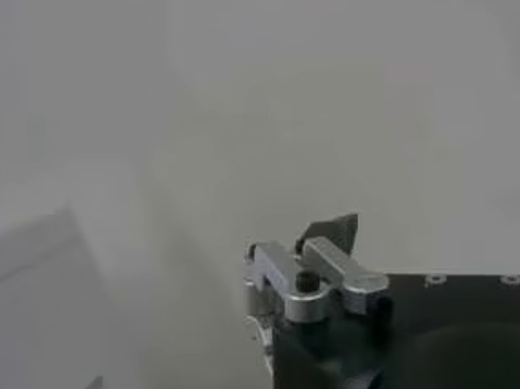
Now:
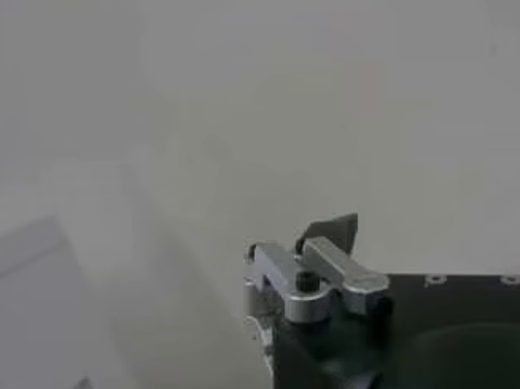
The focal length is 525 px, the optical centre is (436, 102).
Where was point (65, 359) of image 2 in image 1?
[80, 357]
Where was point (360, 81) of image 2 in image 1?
[381, 81]
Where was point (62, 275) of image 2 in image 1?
[77, 271]
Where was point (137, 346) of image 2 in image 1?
[147, 344]
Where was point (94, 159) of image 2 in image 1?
[109, 154]
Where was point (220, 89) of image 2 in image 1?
[239, 86]
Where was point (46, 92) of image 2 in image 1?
[62, 85]
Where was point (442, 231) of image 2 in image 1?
[461, 234]
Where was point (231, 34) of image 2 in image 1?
[252, 30]
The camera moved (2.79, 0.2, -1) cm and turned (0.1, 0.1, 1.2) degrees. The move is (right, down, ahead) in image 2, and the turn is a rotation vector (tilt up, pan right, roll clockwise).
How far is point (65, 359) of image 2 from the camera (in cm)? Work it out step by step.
Match in image 1: (80, 357)
Lens distortion: too large to triangulate
Depth ~ 58.0 cm
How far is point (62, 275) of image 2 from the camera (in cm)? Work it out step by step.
Match in image 1: (77, 271)
Lens distortion: too large to triangulate
Depth ~ 61.2 cm
